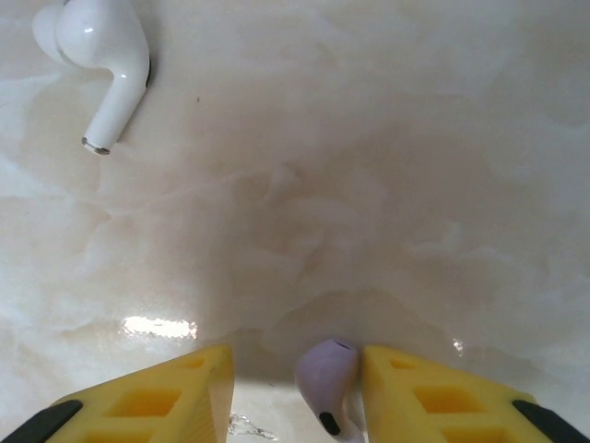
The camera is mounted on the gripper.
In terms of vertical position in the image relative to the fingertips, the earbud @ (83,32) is further up.
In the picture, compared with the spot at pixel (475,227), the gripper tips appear lower.
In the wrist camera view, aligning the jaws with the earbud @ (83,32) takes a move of 4.1cm to the left and 7.6cm up.
